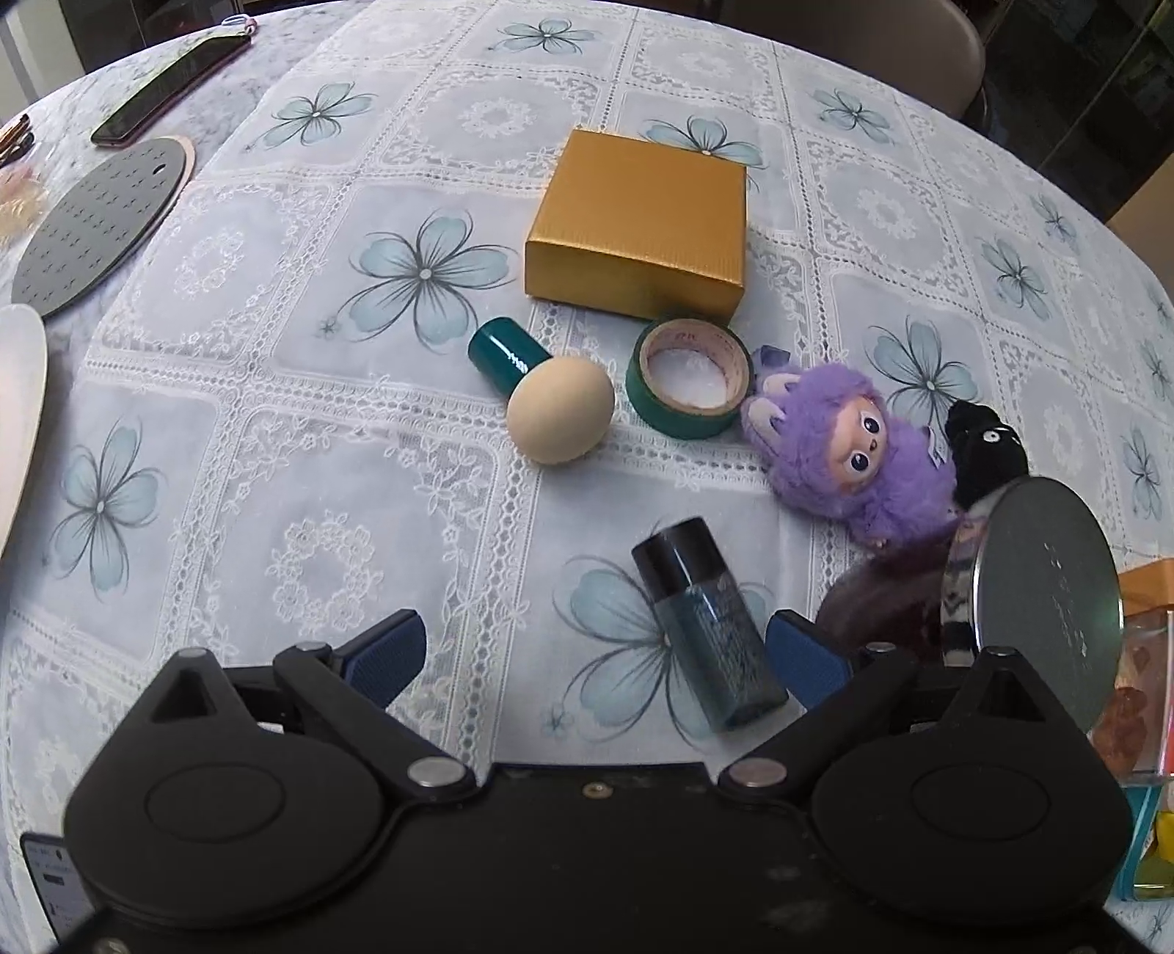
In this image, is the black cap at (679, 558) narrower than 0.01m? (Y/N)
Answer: N.
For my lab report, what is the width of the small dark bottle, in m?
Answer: 0.026m.
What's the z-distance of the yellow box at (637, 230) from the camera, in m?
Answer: 0.196m.
